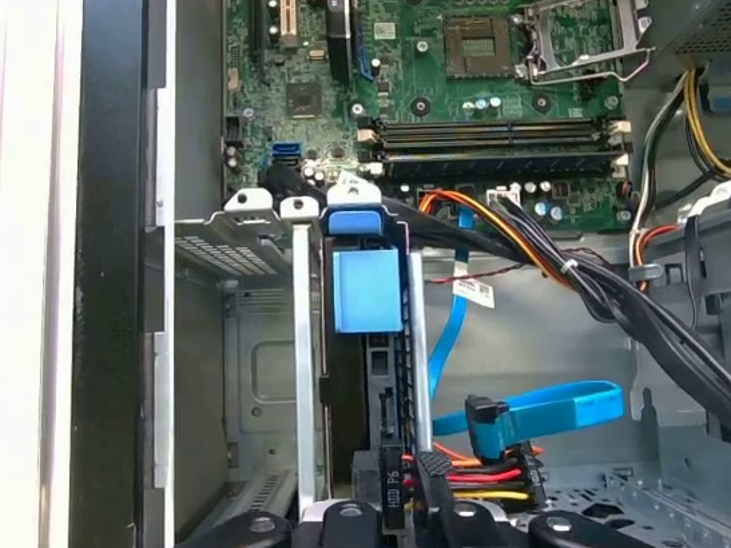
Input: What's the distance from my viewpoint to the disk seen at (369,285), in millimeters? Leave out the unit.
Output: 169
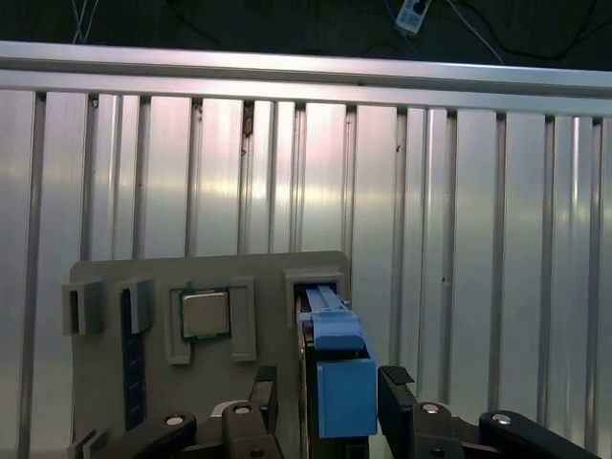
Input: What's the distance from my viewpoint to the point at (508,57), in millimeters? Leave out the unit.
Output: 1166
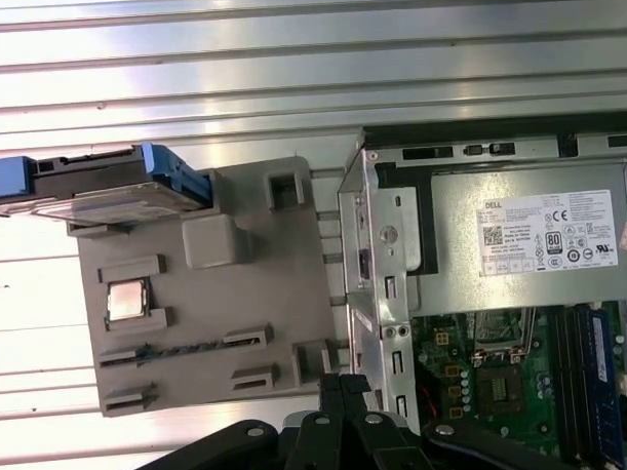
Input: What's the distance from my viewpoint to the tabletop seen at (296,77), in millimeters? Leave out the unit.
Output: 385
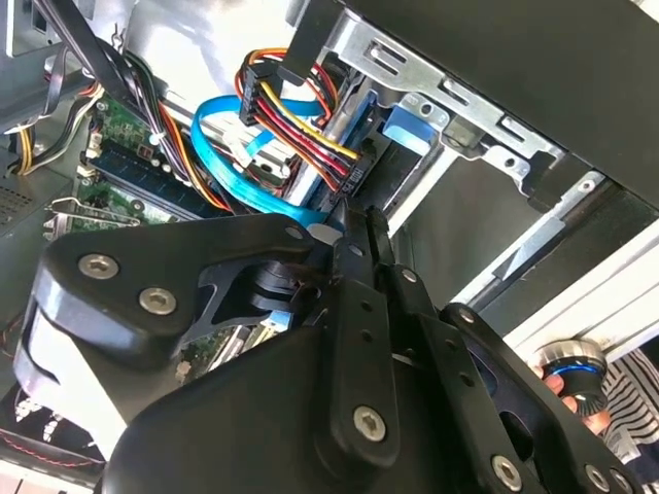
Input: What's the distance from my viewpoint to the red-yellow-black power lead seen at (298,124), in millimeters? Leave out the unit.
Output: 149
